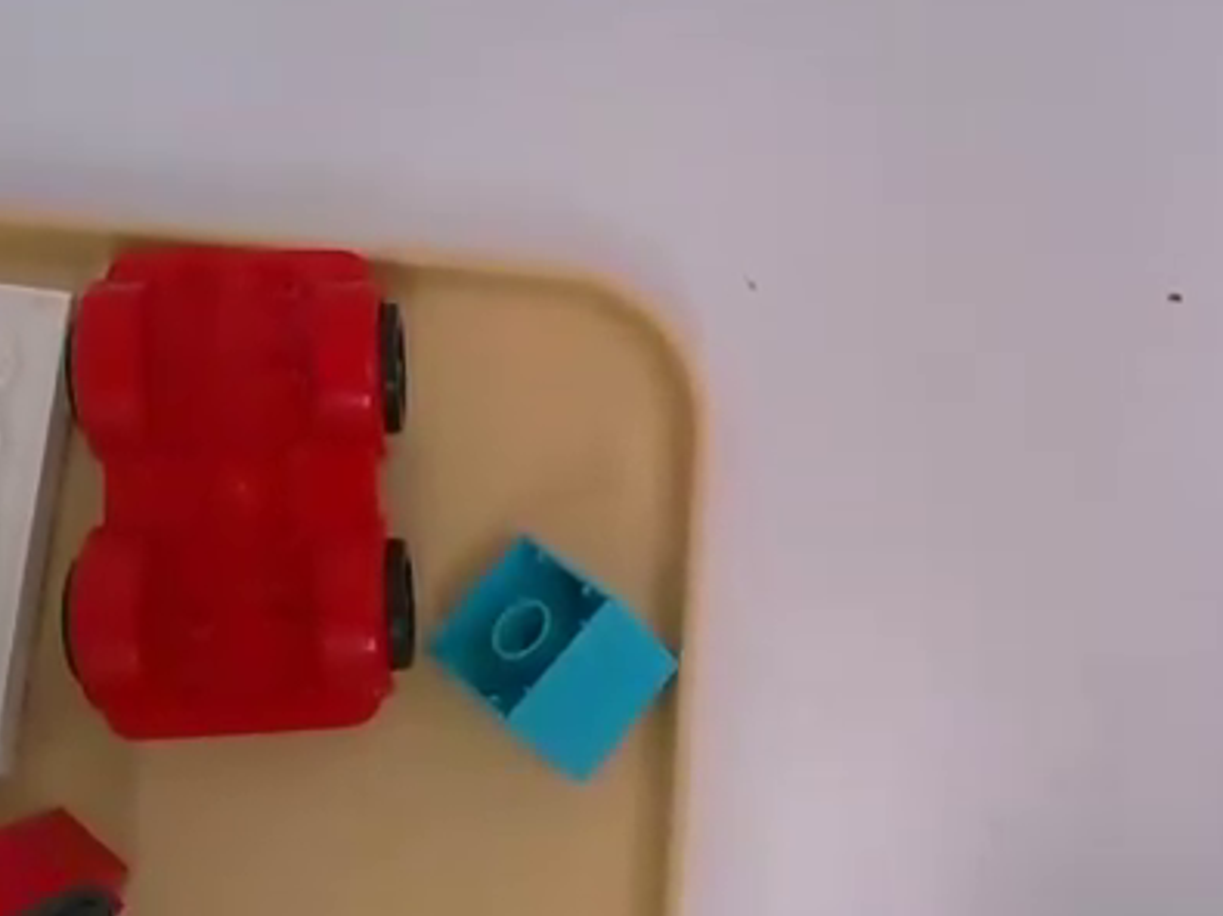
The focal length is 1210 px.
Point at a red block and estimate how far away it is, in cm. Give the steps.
Position in the image: (239, 592)
Edge pixels: (239, 252), (239, 731)
Span in pixels = 731 - 252 = 479 px
Real span ≈ 9.5 cm
Depth = focal length * real span / span in pixels = 1210 * 9.5 / 479 = 24.0 cm
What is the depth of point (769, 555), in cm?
27.4
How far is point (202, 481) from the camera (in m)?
0.233
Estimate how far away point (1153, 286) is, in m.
0.297
